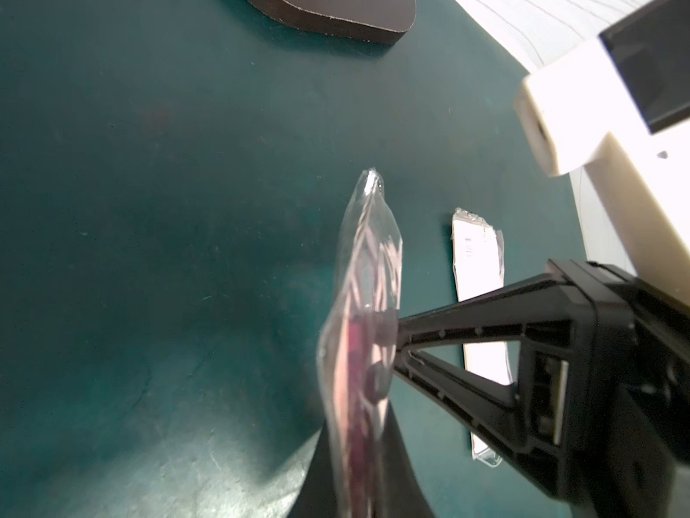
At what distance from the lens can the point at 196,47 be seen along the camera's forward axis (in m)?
0.180

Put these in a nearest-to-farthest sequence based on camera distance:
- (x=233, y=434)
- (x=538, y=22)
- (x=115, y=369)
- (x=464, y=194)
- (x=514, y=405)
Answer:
(x=514, y=405) < (x=115, y=369) < (x=233, y=434) < (x=464, y=194) < (x=538, y=22)

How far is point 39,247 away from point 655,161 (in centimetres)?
21.5

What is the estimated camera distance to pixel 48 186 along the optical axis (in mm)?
134

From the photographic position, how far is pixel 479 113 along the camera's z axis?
0.384 m

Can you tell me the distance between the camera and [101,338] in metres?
0.137

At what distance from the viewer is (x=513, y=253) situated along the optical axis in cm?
37.7

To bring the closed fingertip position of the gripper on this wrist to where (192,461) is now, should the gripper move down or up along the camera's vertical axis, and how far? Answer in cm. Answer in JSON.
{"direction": "down", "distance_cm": 4.6}

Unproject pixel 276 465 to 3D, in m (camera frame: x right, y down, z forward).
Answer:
(-0.039, 0.111, 0.171)

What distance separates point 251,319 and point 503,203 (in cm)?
35.8

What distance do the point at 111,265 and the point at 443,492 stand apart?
28.2 cm

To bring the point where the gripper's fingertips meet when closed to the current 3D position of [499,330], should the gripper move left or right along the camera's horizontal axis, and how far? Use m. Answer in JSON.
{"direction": "right", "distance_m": 0.053}

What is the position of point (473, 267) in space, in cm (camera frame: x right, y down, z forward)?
(13.7, 0.8, 30.1)

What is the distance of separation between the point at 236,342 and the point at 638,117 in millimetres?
185

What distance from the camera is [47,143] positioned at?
0.446 ft

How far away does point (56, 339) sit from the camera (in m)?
0.129

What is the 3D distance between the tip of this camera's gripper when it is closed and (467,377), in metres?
0.052

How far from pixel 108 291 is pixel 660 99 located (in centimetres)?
20.7

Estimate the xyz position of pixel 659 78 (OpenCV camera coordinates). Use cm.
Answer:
(7.6, -4.1, 6.6)

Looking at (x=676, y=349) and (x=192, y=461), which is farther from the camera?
(x=192, y=461)

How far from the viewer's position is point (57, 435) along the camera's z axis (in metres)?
0.126

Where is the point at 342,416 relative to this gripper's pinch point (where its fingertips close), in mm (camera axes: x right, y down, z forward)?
(-5, -11, -22)

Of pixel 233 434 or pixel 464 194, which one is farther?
pixel 464 194

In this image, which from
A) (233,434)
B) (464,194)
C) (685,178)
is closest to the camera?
(685,178)

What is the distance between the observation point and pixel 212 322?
163mm

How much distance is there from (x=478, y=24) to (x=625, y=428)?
54.1 cm
